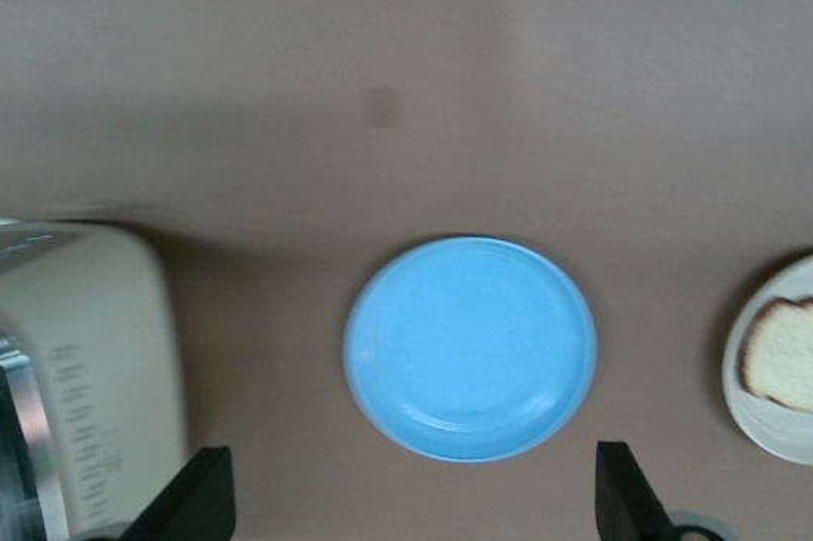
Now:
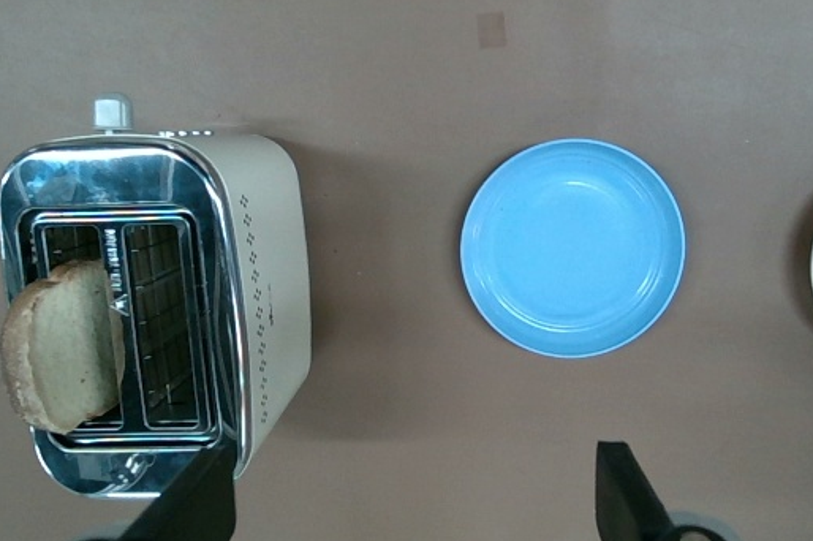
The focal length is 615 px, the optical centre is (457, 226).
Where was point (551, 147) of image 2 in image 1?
[448, 244]
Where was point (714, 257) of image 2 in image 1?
[626, 353]
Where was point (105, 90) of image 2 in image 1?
out of view
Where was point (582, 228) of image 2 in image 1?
[485, 326]
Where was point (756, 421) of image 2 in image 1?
hidden
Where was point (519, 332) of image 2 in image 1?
[415, 436]
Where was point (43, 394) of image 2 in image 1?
out of view
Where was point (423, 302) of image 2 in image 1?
[310, 401]
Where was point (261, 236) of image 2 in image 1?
[94, 378]
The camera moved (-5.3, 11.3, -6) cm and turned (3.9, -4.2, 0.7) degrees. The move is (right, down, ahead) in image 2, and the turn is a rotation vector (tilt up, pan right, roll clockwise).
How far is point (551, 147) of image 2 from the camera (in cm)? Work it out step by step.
Match in image 1: (448, 244)
Lens distortion: small
Without the rotation = (448, 244) rotated by (-3.9, 4.2, -0.7) degrees = (494, 286)
Parallax in y = 286 - 147 = 139 px
Pixels from centre = 286 - 226 = 60 px
Depth = (focal length · move down - pixels from centre · move ahead) / parallax = (615 · 11.3 - 60 · (-6)) / 139 = (6949.5 - (-360)) / 139 = 7309.5 / 139 = 52.6 cm
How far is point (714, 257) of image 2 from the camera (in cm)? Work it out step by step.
Match in image 1: (626, 353)
Lens distortion: small
Without the rotation = (626, 353) rotated by (-3.9, 4.2, -0.7) degrees = (681, 398)
Parallax in y = 398 - 257 = 141 px
Pixels from centre = 398 - 226 = 172 px
Depth = (focal length · move down - pixels from centre · move ahead) / parallax = (615 · 11.3 - 172 · (-6)) / 141 = (6949.5 - (-1032)) / 141 = 7981.5 / 141 = 56.6 cm
